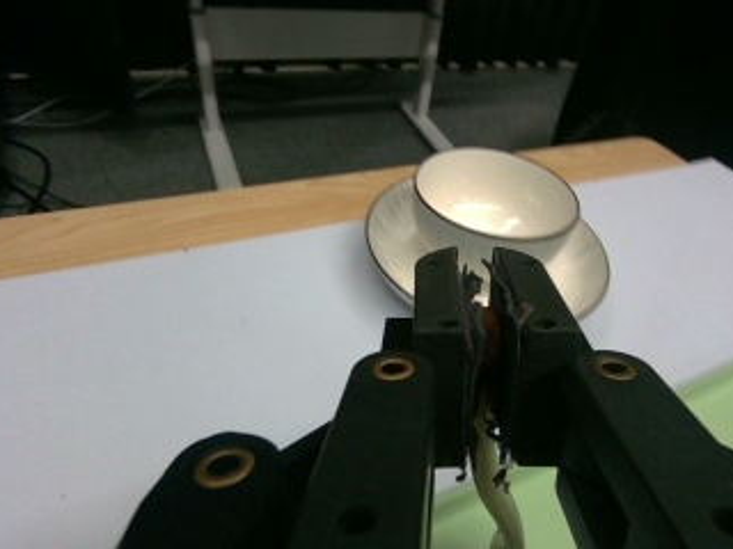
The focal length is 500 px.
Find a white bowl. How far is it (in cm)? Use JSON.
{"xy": [493, 200], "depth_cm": 38.5}
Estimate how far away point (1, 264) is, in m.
0.34
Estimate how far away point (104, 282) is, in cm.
32.0
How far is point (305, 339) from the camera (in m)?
0.31
